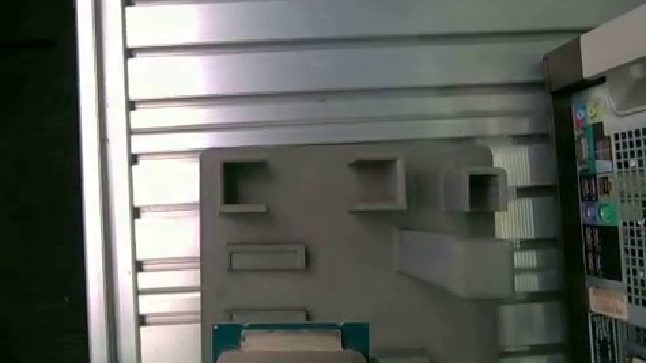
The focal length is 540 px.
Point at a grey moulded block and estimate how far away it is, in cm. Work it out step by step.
Pixel: (472, 267)
Edges: (452, 293), (457, 237)
Size in pixels = sqrt((457 - 452)**2 + (293 - 237)**2) = 56 px
Physical size ~ 2.8 cm
Distance = focal length * physical size / size in pixels = 540 * 2.8 / 56 = 27.0 cm
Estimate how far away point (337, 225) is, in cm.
39.6
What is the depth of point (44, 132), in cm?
123.3
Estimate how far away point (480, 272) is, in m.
0.26
